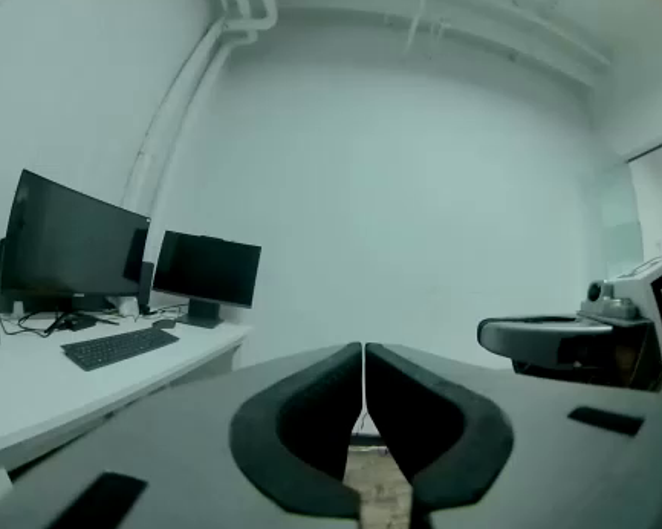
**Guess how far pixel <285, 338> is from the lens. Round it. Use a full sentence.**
Pixel <285, 338> appears at a camera distance of 1.4 meters.

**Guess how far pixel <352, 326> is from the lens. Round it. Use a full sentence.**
Along the camera's viewing axis, pixel <352, 326> is 1.4 meters out.

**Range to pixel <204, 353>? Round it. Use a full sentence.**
Measured from the camera, pixel <204, 353> is 0.8 meters away.

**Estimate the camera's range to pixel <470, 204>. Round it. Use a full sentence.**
From the lens, pixel <470, 204> is about 1.4 meters away.

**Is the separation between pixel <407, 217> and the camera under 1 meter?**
no

